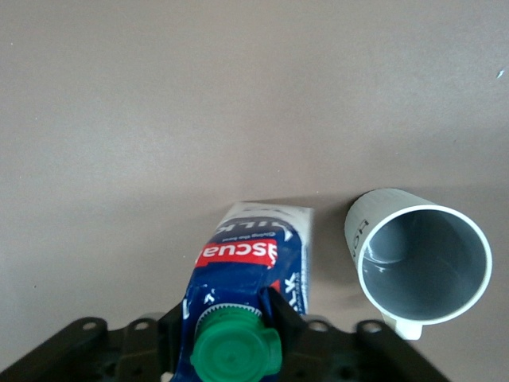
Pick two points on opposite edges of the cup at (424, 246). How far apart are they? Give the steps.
True size ≈ 8.0 cm
Endpoints: (360, 284), (471, 220)
Size in the image = √((471 - 360)² + (284 - 220)²) = 128 px
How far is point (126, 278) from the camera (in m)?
0.344
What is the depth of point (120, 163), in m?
0.323
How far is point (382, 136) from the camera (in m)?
0.279
